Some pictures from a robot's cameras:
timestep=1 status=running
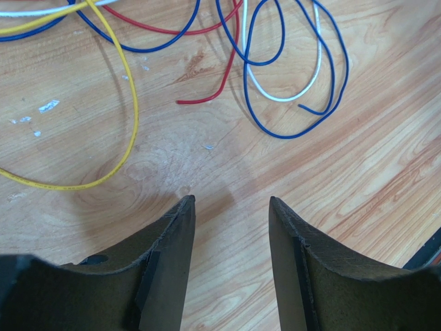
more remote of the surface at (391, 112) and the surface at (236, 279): the surface at (391, 112)
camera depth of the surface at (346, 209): 210 millimetres
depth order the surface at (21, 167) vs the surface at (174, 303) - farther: the surface at (21, 167)
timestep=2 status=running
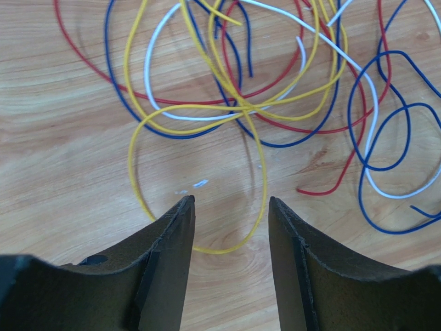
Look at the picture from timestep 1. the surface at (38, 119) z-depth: 137 millimetres
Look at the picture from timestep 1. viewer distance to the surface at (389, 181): 228 millimetres
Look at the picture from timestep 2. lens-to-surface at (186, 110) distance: 179 millimetres
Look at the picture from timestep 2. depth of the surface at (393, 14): 189 millimetres
